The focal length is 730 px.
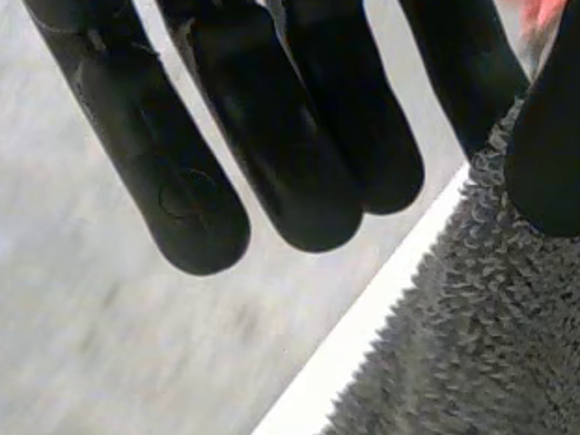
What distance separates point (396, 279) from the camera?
70.3 cm

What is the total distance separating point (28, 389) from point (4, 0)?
1.070 feet

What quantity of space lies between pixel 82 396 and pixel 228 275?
6.50 inches

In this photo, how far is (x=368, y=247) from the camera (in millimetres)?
777

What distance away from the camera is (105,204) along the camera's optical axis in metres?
0.645

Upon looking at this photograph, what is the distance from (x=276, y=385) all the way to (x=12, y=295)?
233 mm

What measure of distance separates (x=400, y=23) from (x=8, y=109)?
490 millimetres

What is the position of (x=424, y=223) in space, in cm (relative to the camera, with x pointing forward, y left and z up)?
(80.4, -15.0, -0.6)

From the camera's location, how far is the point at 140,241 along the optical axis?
0.649 m

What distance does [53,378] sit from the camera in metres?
0.576

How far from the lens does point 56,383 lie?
1.892 feet

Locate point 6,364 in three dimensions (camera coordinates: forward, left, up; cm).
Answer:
(56.4, 20.4, -10.9)

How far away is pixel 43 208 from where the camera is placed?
0.618 meters

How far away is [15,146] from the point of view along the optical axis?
623mm

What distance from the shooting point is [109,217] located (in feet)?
2.106

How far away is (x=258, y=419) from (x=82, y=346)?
0.161 metres

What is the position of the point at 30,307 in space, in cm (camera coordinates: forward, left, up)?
(58.7, 19.4, -6.9)

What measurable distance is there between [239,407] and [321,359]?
8.4cm
